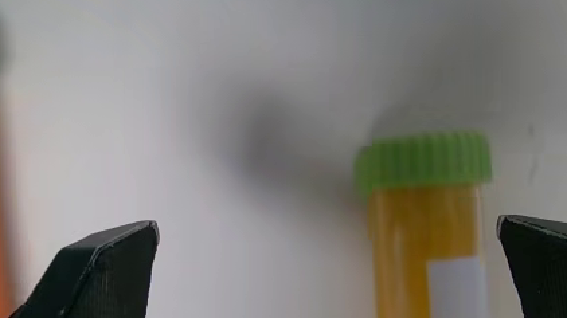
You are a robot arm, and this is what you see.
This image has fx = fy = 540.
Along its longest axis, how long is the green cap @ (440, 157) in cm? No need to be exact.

3 cm.

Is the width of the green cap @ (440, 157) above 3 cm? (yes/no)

No.

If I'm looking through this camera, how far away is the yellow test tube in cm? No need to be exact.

13 cm.

